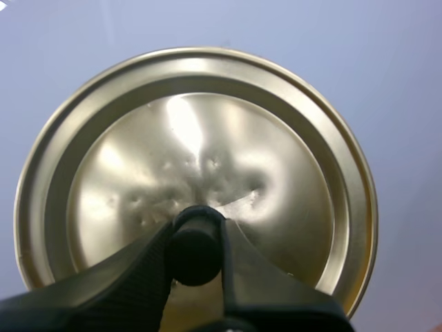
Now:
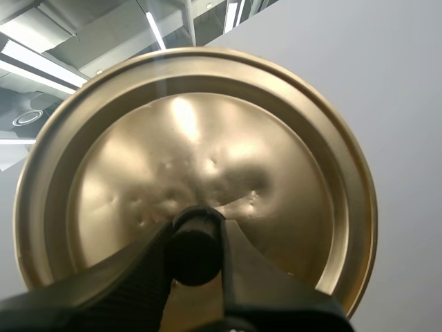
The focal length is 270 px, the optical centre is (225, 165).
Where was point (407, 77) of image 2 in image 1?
out of view
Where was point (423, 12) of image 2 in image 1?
out of view
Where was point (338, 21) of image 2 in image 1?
out of view
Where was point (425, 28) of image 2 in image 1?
out of view
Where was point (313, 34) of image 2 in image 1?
out of view
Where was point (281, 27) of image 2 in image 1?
out of view
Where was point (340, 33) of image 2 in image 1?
out of view
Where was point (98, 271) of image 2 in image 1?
on the gripper
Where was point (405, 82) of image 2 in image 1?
out of view
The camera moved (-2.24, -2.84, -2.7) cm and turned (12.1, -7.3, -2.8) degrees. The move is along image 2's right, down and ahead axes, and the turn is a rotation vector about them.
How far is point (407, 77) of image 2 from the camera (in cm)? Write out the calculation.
Same point in image 1: out of view, so can't triangulate
Depth ≈ 35.5 cm
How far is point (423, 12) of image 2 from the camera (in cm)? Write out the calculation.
Same point in image 1: out of view, so can't triangulate
Depth ≈ 35.6 cm
